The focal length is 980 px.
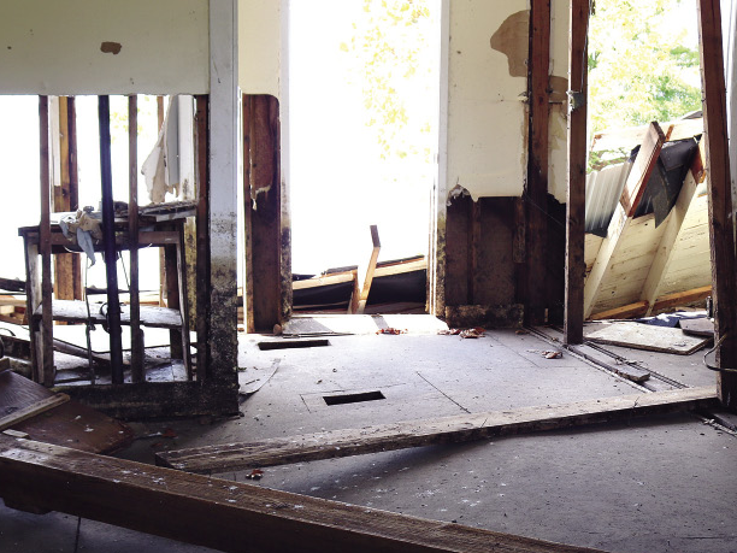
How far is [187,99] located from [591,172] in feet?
13.1

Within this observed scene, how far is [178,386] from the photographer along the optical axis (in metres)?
4.75

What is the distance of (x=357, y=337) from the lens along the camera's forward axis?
671 cm

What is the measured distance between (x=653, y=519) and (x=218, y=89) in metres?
2.65

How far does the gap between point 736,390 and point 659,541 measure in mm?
1811

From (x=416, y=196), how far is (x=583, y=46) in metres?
6.81

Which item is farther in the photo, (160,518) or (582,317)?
(582,317)

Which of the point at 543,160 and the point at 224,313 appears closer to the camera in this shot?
the point at 224,313

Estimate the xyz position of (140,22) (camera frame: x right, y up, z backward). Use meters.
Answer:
(-0.97, 1.09, -4.44)

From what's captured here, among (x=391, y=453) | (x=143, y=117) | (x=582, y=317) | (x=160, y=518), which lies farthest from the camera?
(x=143, y=117)

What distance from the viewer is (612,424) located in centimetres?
443

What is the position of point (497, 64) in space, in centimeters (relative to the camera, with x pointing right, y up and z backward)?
(94, 152, -707)

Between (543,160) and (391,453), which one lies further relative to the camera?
(543,160)

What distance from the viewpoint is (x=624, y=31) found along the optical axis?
1390 cm

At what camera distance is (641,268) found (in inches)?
349

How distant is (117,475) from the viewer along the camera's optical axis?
10.2ft

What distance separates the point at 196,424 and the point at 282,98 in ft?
9.56

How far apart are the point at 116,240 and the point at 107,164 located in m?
0.35

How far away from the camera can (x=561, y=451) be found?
13.3ft

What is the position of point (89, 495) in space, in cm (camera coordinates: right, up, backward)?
(-85, -68, -311)

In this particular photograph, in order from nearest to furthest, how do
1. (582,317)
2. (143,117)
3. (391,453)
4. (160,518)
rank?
(160,518)
(391,453)
(582,317)
(143,117)

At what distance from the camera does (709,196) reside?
4.46 m

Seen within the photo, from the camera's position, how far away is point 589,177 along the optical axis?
8.69 metres
